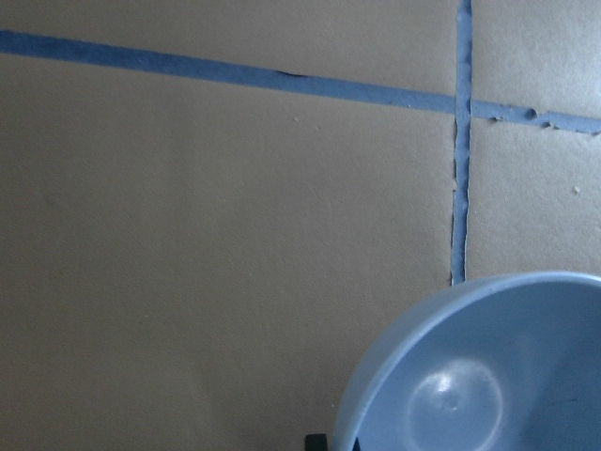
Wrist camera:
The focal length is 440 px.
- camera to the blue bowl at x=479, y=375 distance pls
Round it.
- Around 19 centimetres.
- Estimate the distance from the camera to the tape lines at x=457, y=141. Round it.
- Estimated at 24 centimetres.
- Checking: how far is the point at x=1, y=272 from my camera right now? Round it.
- It's 18 centimetres away.
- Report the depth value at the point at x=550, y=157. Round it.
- 25 centimetres, roughly.
